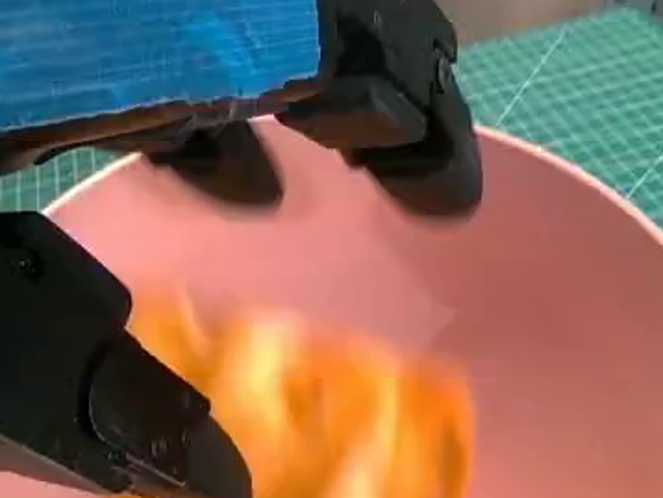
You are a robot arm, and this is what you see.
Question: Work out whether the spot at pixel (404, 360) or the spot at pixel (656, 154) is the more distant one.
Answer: The spot at pixel (656, 154)

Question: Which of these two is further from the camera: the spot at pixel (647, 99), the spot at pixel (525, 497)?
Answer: The spot at pixel (647, 99)

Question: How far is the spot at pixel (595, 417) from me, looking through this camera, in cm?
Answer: About 21.7 centimeters

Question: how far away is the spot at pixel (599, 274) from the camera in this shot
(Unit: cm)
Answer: About 21.5 centimeters

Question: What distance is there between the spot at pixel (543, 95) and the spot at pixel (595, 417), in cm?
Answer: About 22.1 centimeters

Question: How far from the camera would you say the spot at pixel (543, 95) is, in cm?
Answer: About 39.0 centimeters

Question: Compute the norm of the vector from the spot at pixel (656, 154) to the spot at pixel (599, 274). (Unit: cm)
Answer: About 16.6 centimeters

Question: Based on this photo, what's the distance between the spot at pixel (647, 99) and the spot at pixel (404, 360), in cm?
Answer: About 21.7 centimeters

